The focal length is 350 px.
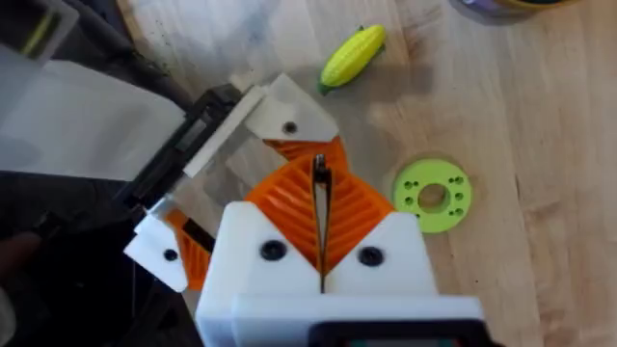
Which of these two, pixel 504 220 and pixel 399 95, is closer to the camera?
pixel 399 95

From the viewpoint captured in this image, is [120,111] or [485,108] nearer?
[120,111]

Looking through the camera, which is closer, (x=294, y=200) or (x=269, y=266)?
(x=269, y=266)

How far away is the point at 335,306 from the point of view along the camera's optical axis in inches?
4.37

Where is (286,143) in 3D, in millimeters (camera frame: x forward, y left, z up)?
(241, 18, 17)

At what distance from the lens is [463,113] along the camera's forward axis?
15.85 inches

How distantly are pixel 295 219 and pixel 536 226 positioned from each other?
391 mm

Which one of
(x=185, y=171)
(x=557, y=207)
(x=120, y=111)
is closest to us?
(x=120, y=111)

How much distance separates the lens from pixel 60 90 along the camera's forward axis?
6.21 inches

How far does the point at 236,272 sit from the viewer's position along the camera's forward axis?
137 millimetres

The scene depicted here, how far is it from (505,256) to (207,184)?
38.4 cm

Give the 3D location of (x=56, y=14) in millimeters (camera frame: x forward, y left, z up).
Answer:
(132, 96, 58)

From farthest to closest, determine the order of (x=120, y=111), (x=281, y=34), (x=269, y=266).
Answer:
1. (x=281, y=34)
2. (x=120, y=111)
3. (x=269, y=266)

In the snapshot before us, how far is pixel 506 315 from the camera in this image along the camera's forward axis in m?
0.465

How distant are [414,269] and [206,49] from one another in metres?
0.345

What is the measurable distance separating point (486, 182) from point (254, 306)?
383mm

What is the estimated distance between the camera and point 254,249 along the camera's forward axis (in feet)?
0.484

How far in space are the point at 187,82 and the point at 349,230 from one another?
0.313 metres

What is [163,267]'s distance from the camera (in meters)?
0.262

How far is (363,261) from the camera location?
0.148 meters

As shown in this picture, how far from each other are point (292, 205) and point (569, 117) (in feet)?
1.261

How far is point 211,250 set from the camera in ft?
0.886

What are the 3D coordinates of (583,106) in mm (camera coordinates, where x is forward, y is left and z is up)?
(397, -305, 70)
